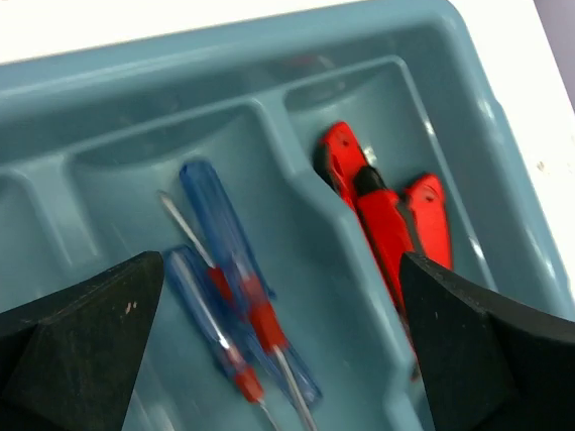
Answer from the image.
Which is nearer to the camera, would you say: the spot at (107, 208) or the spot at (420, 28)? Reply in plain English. The closer one is the spot at (107, 208).
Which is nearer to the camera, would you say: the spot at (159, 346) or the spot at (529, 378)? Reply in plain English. The closer one is the spot at (529, 378).
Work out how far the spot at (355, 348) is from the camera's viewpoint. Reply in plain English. 233mm or so.
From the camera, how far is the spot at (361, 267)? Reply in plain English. The spot at (361, 267) sits about 208mm away.
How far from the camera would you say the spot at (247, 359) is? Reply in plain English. The camera is 227mm from the spot at (247, 359).
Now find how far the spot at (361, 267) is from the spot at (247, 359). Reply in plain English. About 86mm, straight-line.
